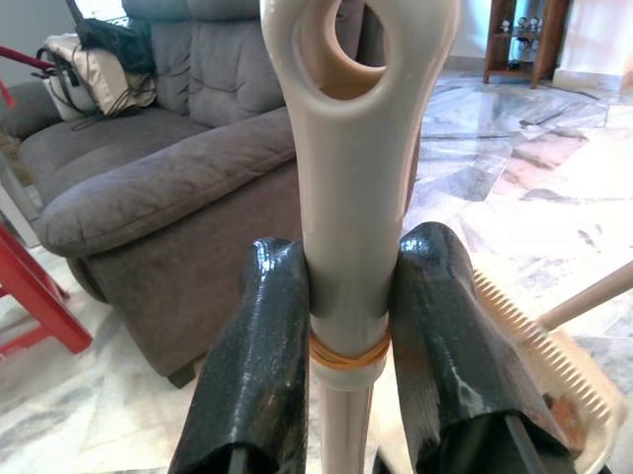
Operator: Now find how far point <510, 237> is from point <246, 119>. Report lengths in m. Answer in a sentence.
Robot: I'd say 0.865 metres.
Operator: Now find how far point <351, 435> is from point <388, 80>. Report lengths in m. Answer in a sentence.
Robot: I'd say 0.119 metres.
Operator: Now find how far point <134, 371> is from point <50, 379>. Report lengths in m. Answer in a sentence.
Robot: I'd say 0.232 metres.
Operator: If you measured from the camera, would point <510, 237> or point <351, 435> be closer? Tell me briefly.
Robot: Point <351, 435>.
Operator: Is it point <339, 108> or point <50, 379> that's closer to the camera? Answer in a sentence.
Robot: I'd say point <339, 108>.
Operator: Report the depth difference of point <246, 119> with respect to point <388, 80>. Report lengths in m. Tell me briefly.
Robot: Just about 0.841 metres.
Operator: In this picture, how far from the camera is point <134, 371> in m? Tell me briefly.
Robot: Close to 1.046 metres.
